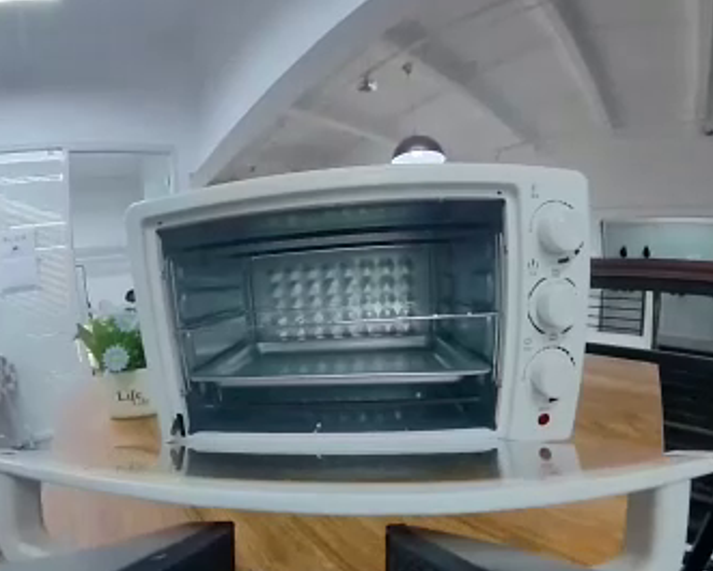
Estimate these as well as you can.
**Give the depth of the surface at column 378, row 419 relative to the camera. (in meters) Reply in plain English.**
In this image, the depth of the surface at column 378, row 419 is roughly 0.314 m.

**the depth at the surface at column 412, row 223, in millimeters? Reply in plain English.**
The depth of the surface at column 412, row 223 is 335 mm.

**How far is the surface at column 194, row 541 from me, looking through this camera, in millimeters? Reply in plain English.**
The camera is separated from the surface at column 194, row 541 by 63 mm.

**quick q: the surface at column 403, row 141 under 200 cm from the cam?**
No.

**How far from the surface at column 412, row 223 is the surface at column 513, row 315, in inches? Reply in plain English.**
The vector from the surface at column 513, row 315 to the surface at column 412, row 223 has a length of 5.2 in.

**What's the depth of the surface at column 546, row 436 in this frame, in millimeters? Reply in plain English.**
The depth of the surface at column 546, row 436 is 278 mm.

